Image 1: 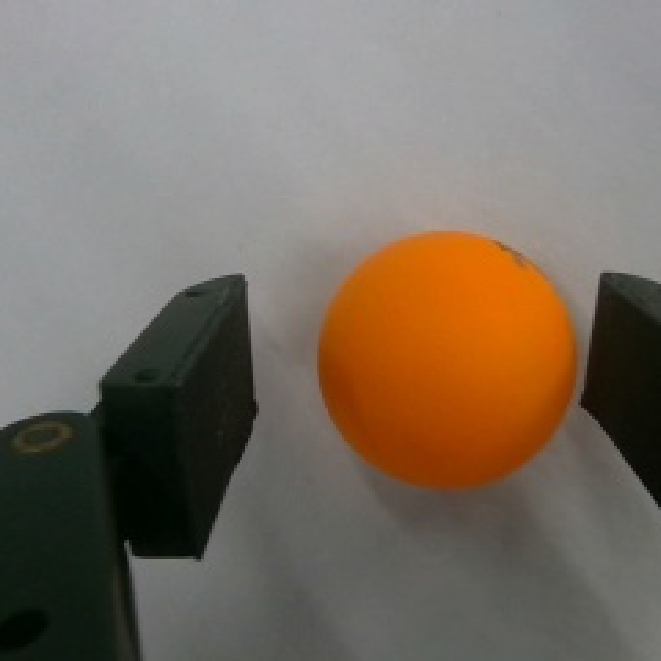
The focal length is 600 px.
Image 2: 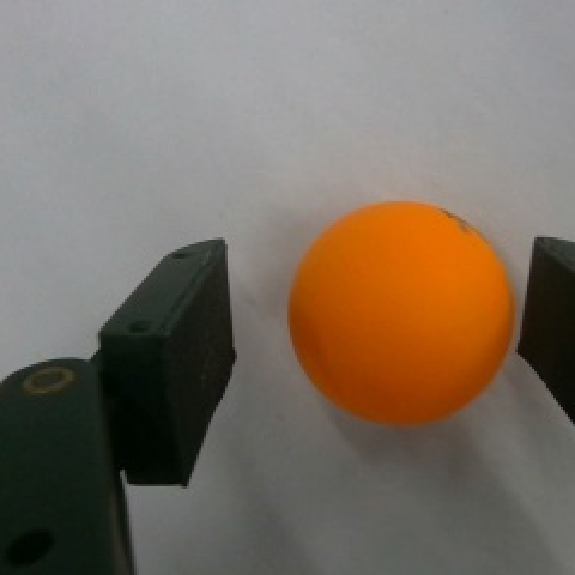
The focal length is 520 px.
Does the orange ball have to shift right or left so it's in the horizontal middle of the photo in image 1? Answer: left
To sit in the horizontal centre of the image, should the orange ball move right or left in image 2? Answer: left
